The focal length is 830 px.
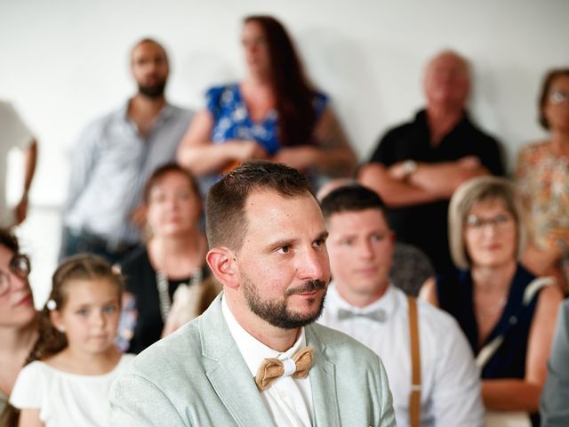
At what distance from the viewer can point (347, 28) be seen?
4.90 meters

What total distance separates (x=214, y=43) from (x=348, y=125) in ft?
3.30

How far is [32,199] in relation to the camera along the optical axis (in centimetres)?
526

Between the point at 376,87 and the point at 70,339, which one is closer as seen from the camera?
the point at 70,339

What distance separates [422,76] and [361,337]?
2.45 meters

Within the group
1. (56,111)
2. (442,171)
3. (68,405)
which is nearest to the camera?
(68,405)

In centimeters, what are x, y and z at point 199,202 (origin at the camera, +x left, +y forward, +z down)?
(39, 379, -5)

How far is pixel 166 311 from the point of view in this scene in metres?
3.45

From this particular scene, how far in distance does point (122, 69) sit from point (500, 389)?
3.38 m

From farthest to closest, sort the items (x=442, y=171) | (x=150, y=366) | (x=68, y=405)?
(x=442, y=171) → (x=68, y=405) → (x=150, y=366)

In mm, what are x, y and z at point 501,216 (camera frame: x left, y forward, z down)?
(-851, 3236, 12)

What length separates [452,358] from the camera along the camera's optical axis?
8.47 feet

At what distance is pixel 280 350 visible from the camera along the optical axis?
1754 mm

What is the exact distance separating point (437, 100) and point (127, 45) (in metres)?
2.06

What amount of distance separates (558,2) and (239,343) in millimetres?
3627

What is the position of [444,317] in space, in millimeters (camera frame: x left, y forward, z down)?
(-512, 2648, 332)

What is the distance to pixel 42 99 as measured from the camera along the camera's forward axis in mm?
5367

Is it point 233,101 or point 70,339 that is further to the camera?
point 233,101

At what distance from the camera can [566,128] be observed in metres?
4.37

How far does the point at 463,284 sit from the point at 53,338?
162 cm

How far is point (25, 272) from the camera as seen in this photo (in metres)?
2.51

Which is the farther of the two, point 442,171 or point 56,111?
point 56,111

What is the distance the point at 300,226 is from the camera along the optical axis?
1.67 m
